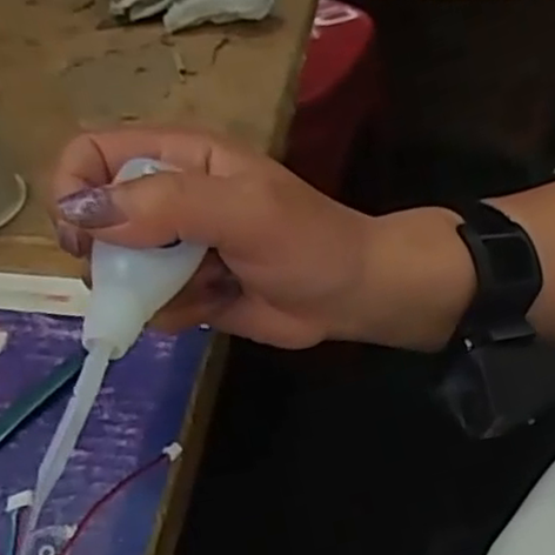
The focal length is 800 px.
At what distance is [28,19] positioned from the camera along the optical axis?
0.565 m

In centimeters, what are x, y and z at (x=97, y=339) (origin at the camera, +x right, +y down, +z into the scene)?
(-5.0, 1.7, 23.4)

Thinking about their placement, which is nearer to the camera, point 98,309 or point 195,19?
point 98,309

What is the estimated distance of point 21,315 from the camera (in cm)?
38.3

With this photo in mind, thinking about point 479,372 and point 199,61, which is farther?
point 199,61

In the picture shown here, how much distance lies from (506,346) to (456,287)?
0.032m

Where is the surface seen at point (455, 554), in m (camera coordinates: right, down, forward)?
(0.081, 0.126, 0.360)

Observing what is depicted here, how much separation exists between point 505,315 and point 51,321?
20.4 centimetres

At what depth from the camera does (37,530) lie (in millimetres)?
310

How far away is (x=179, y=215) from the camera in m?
0.240

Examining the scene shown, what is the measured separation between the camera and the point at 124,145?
269mm

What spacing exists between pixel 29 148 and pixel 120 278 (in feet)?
0.826

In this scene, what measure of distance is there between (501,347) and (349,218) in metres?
0.084

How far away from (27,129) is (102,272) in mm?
279

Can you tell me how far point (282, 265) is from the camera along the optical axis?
0.257 m

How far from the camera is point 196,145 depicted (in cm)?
27.5

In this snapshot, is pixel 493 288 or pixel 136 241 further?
pixel 493 288

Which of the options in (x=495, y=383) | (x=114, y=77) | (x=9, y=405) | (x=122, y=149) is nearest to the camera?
(x=122, y=149)

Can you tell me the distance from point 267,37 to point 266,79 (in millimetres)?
52

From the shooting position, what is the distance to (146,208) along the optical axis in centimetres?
23.7

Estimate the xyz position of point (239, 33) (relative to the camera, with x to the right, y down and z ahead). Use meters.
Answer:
(-0.025, -0.163, 0.542)

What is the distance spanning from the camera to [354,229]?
286 millimetres

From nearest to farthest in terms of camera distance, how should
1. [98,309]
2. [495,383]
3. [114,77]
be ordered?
[98,309], [495,383], [114,77]
